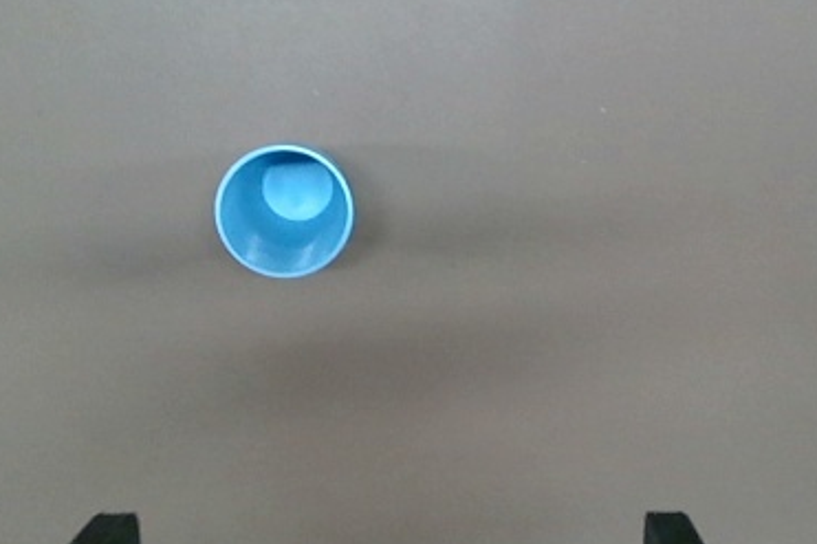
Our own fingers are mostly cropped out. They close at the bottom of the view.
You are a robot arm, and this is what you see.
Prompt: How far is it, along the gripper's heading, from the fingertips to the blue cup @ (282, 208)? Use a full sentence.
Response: The along-axis distance from the fingertips to the blue cup @ (282, 208) works out to 43.6 centimeters.

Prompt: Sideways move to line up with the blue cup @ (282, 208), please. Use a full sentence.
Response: Relative to the jaws, the side-to-side position of the blue cup @ (282, 208) is 10.7 centimeters left.

